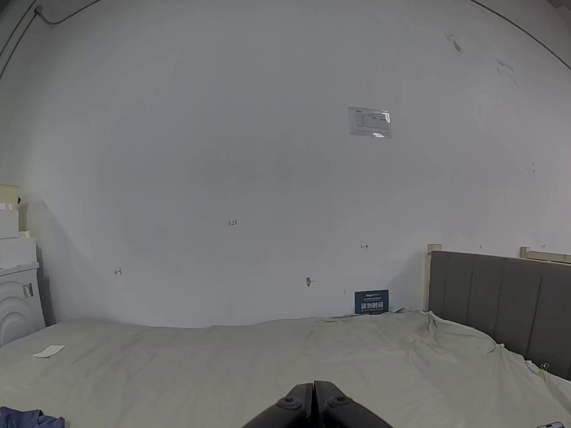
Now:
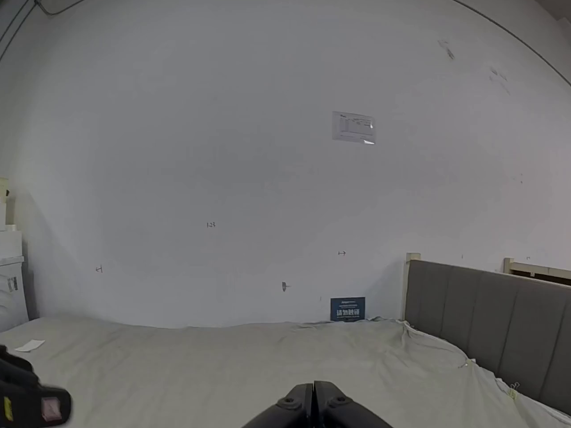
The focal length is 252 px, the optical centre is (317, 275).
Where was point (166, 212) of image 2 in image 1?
[186, 211]
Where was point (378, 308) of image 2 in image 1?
[401, 300]
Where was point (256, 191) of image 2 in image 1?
[277, 187]
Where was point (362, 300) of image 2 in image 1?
[385, 292]
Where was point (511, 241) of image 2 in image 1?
[526, 230]
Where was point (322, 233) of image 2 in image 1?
[343, 228]
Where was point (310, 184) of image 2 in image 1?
[330, 179]
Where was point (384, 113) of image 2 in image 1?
[398, 107]
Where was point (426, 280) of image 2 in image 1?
[450, 270]
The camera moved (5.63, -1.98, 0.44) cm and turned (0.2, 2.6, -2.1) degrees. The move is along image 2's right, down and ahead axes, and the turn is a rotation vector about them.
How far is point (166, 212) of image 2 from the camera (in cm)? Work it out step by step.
In image 1: (186, 211)
Lens distortion: too large to triangulate
Depth by eye ≈ 101.0 cm
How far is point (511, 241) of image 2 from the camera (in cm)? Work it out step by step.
In image 1: (526, 230)
Lens distortion: too large to triangulate
Depth by eye ≈ 137.2 cm
